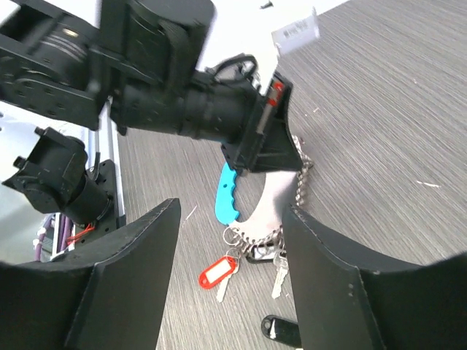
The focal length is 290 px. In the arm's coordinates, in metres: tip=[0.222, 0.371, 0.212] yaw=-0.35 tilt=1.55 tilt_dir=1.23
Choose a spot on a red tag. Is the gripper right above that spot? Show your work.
Red tag: at (224, 266)
Spot straight below the gripper: (285, 304)
Error right in the picture: about -0.067 m
Error up in the picture: about 0.047 m
Picture right, in the arm's axes = (cos(yaw), sin(yaw)) = (cos(-0.35), sin(-0.35)) = (0.939, -0.343)
Picture up, in the arm's axes = (-sin(yaw), cos(yaw)) = (0.343, 0.939)
Move = error right * picture right + error up * picture up = -0.067 * (0.939, -0.343) + 0.047 * (0.343, 0.939) = (-0.047, 0.067) m
Target = tip + move = (0.222, 0.371) + (-0.047, 0.067) = (0.175, 0.438) m
Distance to move = sqrt((-0.047)^2 + 0.067^2) = 0.082 m
Lined up (within 0.02 m)? 0.082 >= 0.02, so no
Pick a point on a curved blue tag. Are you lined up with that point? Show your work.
Curved blue tag: at (226, 213)
Spot straight below the gripper: (285, 304)
Error right in the picture: about -0.063 m
Error up in the picture: about 0.113 m
Picture right, in the arm's axes = (cos(yaw), sin(yaw)) = (cos(-0.35), sin(-0.35)) = (0.939, -0.343)
Picture up, in the arm's axes = (-sin(yaw), cos(yaw)) = (0.343, 0.939)
Move = error right * picture right + error up * picture up = -0.063 * (0.939, -0.343) + 0.113 * (0.343, 0.939) = (-0.020, 0.128) m
Target = tip + move = (0.222, 0.371) + (-0.020, 0.128) = (0.202, 0.499) m
Distance to move = sqrt((-0.020)^2 + 0.128^2) = 0.130 m
Lined up (within 0.02 m)? 0.130 >= 0.02, so no
